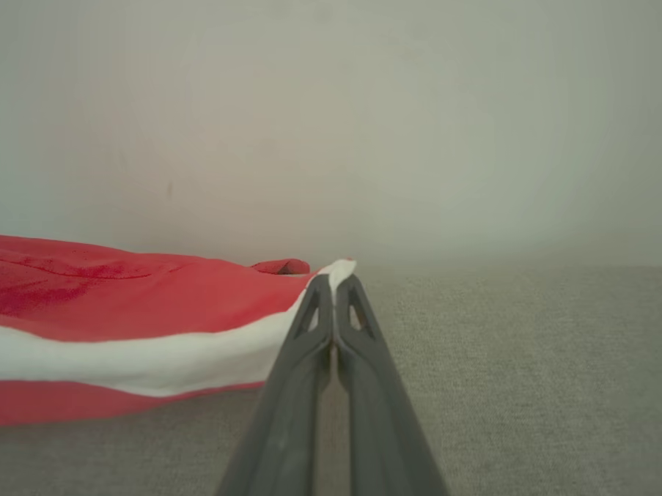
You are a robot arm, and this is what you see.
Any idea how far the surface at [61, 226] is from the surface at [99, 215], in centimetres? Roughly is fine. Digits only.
5
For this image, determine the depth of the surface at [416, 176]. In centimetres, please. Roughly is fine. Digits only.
36
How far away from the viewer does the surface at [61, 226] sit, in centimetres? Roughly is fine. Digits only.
42
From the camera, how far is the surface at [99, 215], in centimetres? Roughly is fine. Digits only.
41
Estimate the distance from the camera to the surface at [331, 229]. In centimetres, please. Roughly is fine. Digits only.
40
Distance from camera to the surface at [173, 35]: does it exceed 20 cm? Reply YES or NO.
YES
